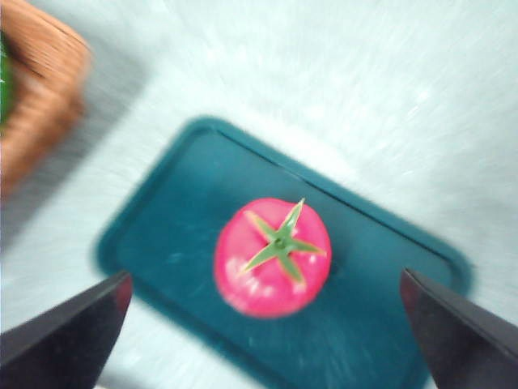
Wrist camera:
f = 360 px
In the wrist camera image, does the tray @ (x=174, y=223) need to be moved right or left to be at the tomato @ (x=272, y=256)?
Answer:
Right
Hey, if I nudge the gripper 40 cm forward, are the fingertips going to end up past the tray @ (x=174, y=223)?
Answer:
Yes
